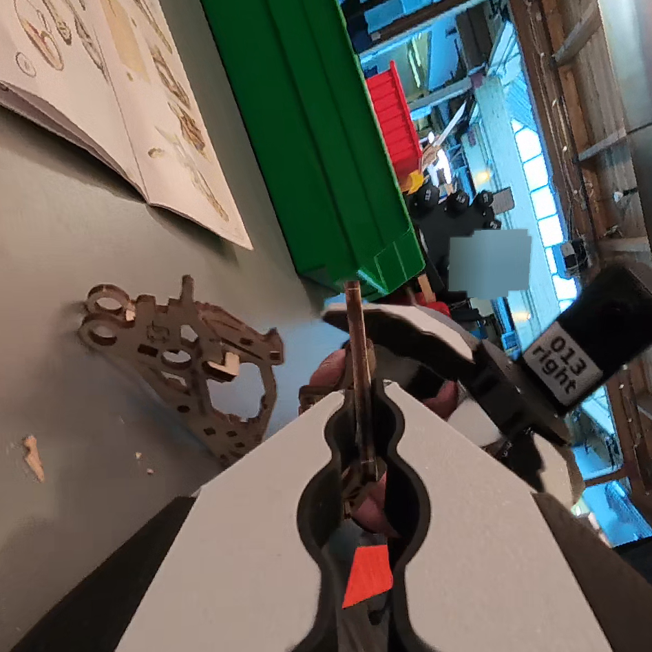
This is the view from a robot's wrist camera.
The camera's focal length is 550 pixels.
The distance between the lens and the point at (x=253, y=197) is 17.9in.
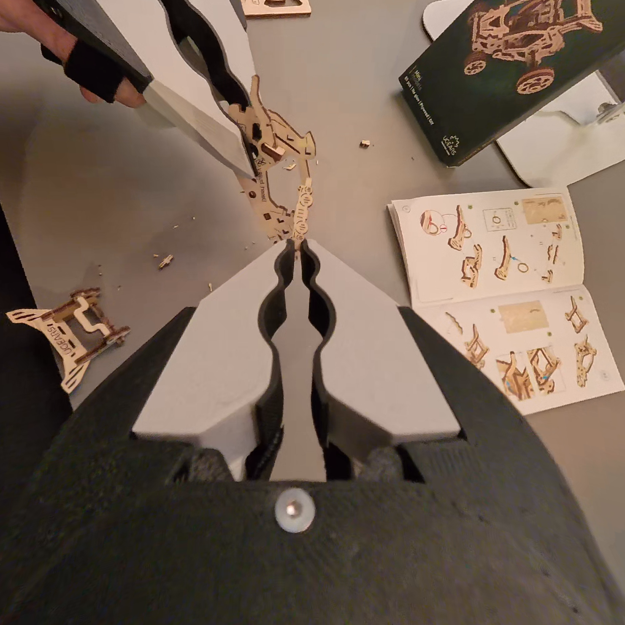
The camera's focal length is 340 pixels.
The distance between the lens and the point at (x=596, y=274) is 12.1in.
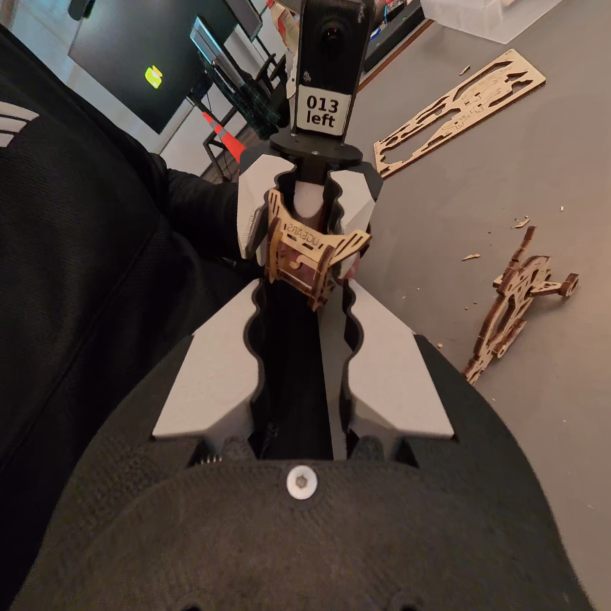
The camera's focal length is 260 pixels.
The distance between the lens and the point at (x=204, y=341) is 3.5in.
